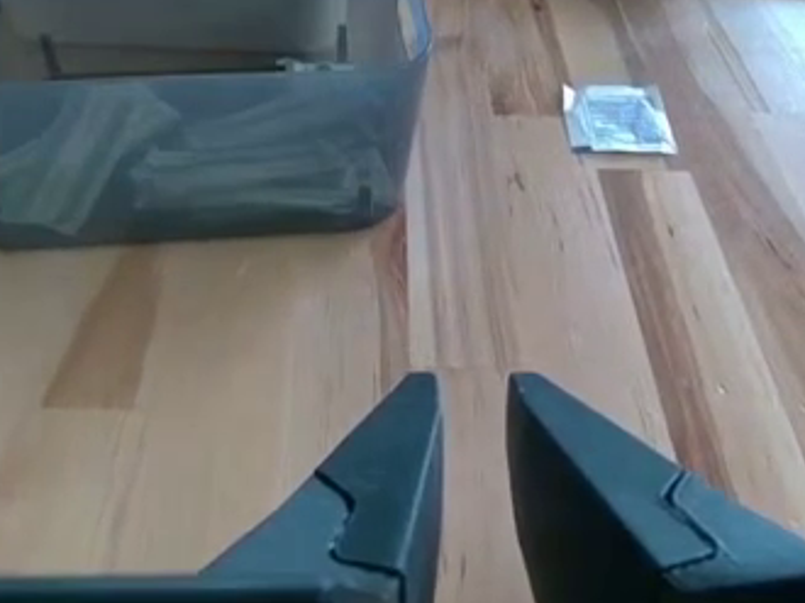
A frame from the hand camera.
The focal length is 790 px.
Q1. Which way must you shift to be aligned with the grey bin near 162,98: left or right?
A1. Looks like left.

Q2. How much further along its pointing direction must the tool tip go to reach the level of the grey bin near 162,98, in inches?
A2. That'd be 7.0in.

